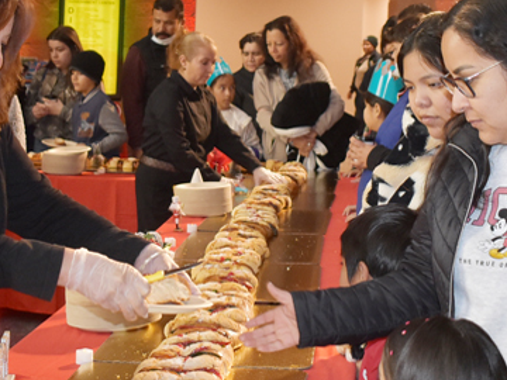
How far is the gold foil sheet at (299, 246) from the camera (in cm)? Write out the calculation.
Endpoints: (269, 246), (322, 249)
Physical span ≈ 20.6 cm
Apparent span = √((322 - 269)² + (249 - 246)²) = 53 px
Focal length ≈ 940 px
Depth = focal length × physical span / apparent span = 940 × 20.6 / 53 = 365.4 cm
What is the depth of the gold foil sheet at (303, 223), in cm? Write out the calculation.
Endpoints: (284, 222), (328, 225)
Physical span ≈ 20.3 cm
Apparent span = √((328 - 284)² + (225 - 222)²) = 44 px
Depth = focal length × physical span / apparent span = 940 × 20.3 / 44 = 433.7 cm
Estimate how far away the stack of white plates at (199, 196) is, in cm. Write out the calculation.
Endpoints: (174, 195), (233, 190)
Physical span ≈ 27.0 cm
Apparent span = √((233 - 174)² + (195 - 190)²) = 59 px
Depth = focal length × physical span / apparent span = 940 × 27.0 / 59 = 430.2 cm
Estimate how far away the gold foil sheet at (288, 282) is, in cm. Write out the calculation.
Endpoints: (259, 280), (319, 283)
Physical span ≈ 20.8 cm
Apparent span = √((319 - 259)² + (283 - 280)²) = 60 px
Depth = focal length × physical span / apparent span = 940 × 20.8 / 60 = 325.9 cm
